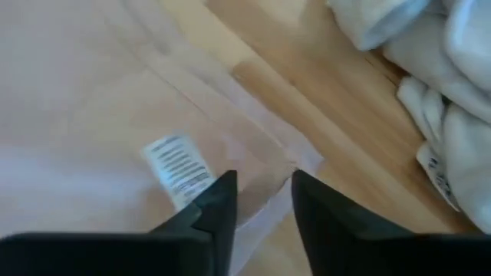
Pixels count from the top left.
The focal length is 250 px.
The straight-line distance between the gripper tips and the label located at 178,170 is 5.1cm.
